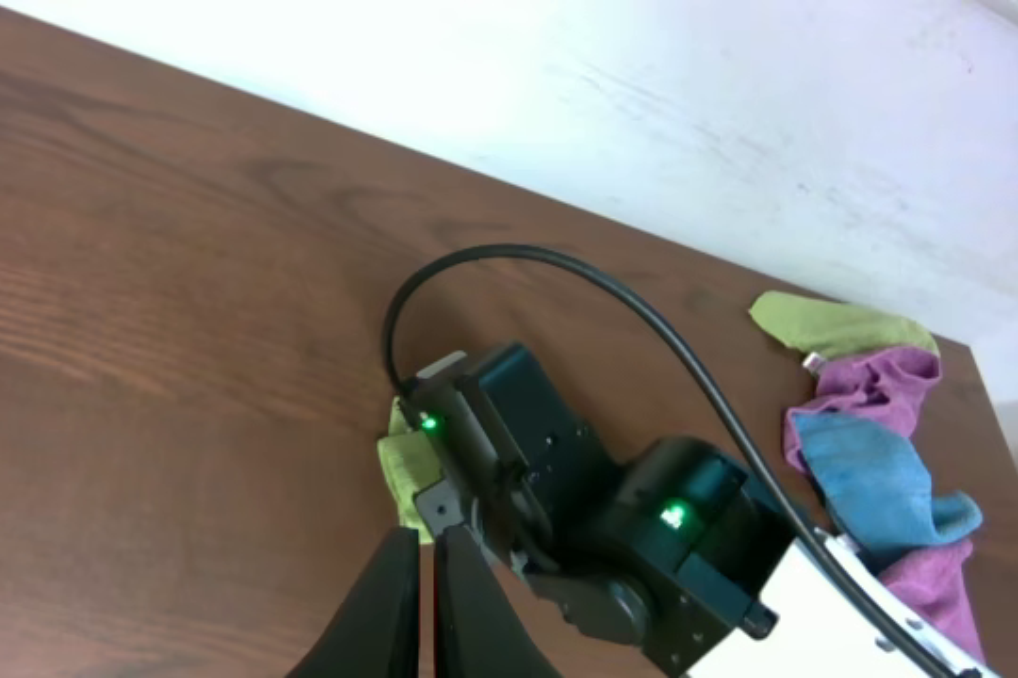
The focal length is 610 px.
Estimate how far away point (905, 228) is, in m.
0.77
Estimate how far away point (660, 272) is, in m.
0.77
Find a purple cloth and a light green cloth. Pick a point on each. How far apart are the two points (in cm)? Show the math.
Purple cloth: pixel (873, 385), depth ~ 74.6 cm
Light green cloth: pixel (826, 328), depth ~ 79.2 cm
Gap in the image plane ~ 7.6 cm
Depth gap = 79.2 - 74.6 = 4.6 cm
Total distance = sqrt(gap in the image plane**2 + depth gap**2) = sqrt(7.6**2 + 4.6**2) = 8.9 cm
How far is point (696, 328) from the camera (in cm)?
74.3
